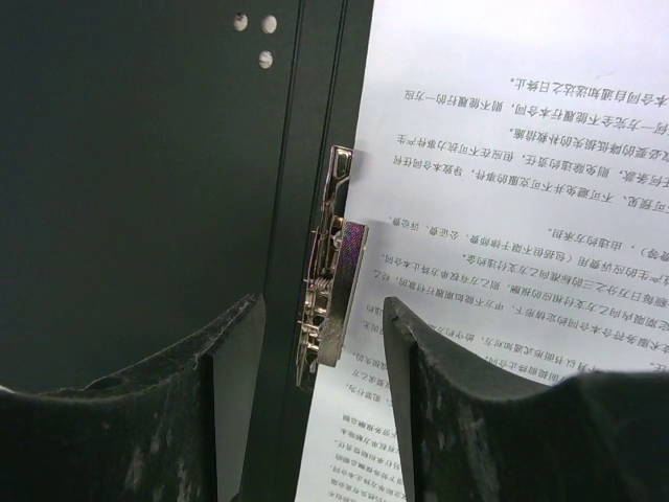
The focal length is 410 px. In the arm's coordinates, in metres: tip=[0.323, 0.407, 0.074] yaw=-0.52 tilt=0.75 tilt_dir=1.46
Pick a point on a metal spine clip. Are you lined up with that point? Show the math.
Metal spine clip: at (332, 282)
Going straight down, the gripper lands at: (347, 287)
Error right in the image ~ -0.006 m
Error up in the image ~ 0.002 m
Image right, in the arm's axes = (cos(yaw), sin(yaw)) = (cos(-0.52), sin(-0.52)) = (0.868, -0.497)
Image up, in the arm's axes = (-sin(yaw), cos(yaw)) = (0.497, 0.868)
Move = error right * image right + error up * image up = -0.006 * (0.868, -0.497) + 0.002 * (0.497, 0.868) = (-0.004, 0.005) m
Goal = tip + move = (0.323, 0.407) + (-0.004, 0.005) = (0.319, 0.412) m
Length of the move = sqrt((-0.004)**2 + 0.005**2) = 0.006 m
Lined up (within 0.02 m)? 0.006 < 0.02, so yes
